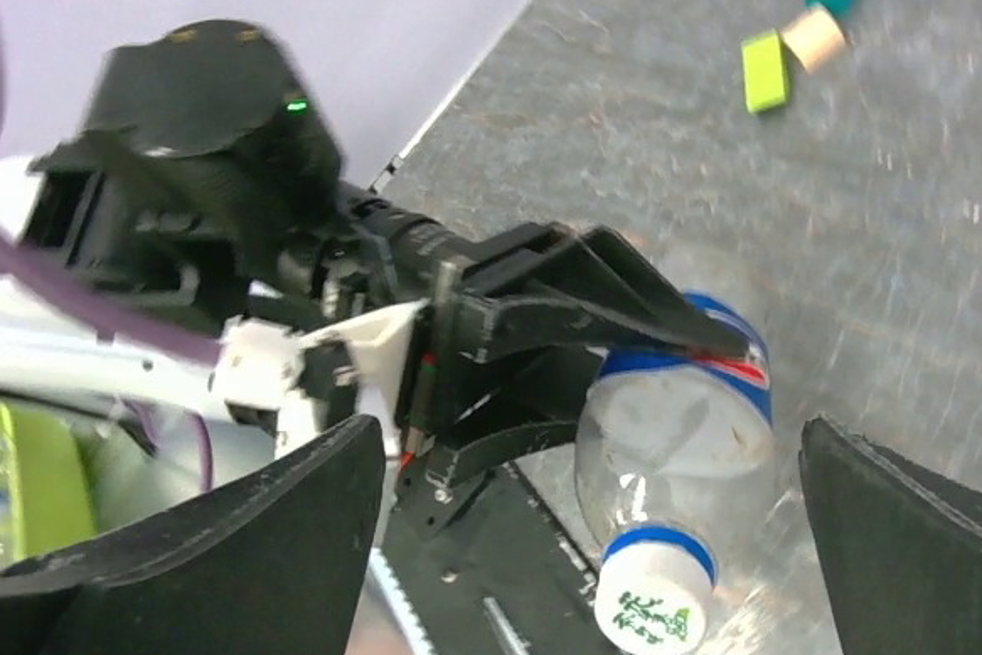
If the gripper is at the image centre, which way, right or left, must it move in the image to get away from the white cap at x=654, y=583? Left.
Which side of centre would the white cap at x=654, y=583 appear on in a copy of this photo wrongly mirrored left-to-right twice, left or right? Right.
